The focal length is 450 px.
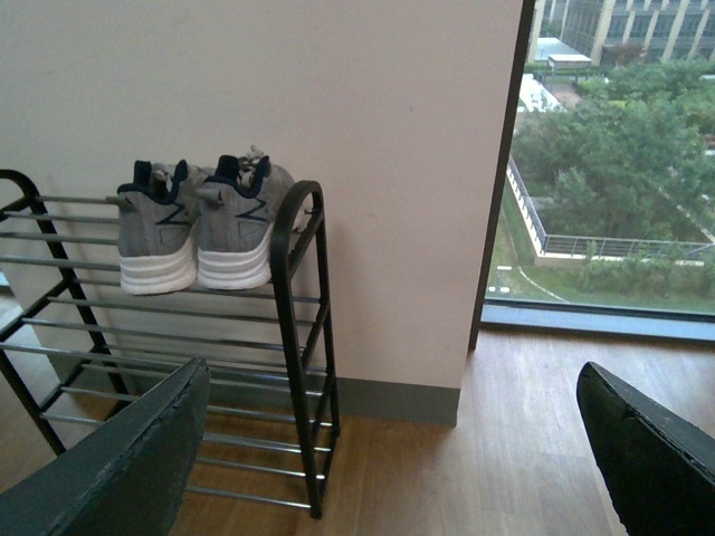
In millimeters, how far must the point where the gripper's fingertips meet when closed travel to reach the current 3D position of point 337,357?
686

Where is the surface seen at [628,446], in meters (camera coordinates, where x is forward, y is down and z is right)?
(0.083, 0.033, 0.051)

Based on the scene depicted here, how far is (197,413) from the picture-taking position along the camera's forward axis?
9.1 centimetres

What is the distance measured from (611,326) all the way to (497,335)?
11.92 inches

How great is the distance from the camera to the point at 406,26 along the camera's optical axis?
0.493m

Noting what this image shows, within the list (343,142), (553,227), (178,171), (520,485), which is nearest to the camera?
(178,171)

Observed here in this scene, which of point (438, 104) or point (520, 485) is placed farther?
point (520, 485)

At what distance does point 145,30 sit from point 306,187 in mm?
280

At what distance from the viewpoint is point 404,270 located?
0.670 m

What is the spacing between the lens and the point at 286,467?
33.87 inches

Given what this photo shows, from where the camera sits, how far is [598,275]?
1.123m

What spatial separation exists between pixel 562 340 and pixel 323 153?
0.903 meters

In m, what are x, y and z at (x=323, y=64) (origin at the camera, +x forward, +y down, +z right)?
(0.524, -0.248, -0.041)

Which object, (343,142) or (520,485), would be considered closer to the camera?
(343,142)

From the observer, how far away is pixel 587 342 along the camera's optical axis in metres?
1.169

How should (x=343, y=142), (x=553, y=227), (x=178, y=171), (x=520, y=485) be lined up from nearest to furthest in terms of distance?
(x=178, y=171)
(x=343, y=142)
(x=520, y=485)
(x=553, y=227)

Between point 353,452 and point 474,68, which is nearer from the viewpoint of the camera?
point 474,68

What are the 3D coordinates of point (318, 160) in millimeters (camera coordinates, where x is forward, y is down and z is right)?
(589, -150, -51)

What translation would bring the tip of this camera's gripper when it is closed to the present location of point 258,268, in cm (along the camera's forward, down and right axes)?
(36.8, -2.8, -11.2)

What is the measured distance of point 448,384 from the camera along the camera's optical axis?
77.9 cm

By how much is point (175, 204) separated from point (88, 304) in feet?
1.370

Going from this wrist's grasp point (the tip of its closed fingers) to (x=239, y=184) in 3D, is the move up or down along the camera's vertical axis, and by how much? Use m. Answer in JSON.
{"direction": "up", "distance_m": 0.113}

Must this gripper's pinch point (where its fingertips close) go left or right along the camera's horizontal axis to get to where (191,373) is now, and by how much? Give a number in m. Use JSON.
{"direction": "left", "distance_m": 0.041}

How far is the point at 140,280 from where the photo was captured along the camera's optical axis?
46.7 cm

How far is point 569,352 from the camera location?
1136 mm

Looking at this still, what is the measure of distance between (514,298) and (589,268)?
0.648 ft

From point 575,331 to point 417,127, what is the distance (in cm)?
89.9
